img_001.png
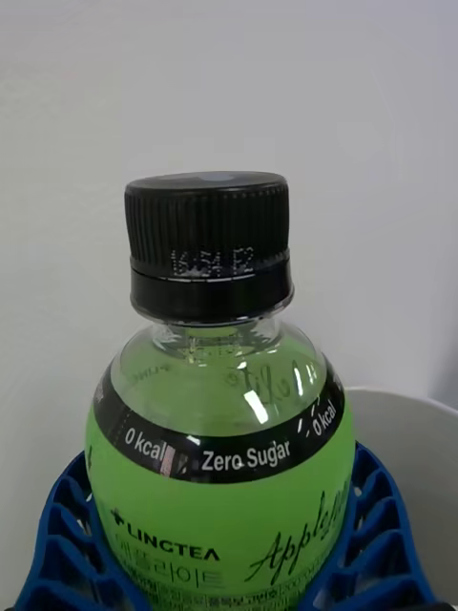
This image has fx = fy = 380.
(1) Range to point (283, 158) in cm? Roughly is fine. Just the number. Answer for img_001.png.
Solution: 26
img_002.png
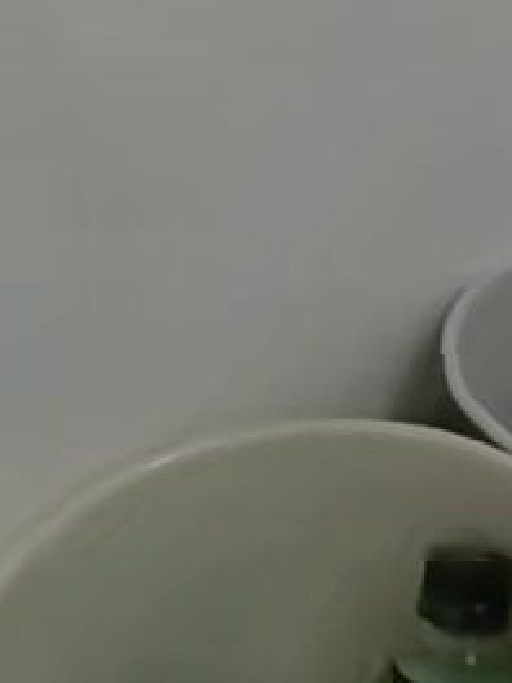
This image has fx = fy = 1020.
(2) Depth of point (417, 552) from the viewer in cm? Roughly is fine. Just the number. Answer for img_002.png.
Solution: 38
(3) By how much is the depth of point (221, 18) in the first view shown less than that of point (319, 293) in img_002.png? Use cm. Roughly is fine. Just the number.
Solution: 19
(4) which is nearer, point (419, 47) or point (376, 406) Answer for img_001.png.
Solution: point (419, 47)
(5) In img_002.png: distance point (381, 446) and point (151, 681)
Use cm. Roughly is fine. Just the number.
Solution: 12
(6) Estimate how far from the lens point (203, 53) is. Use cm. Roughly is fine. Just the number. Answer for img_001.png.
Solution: 20
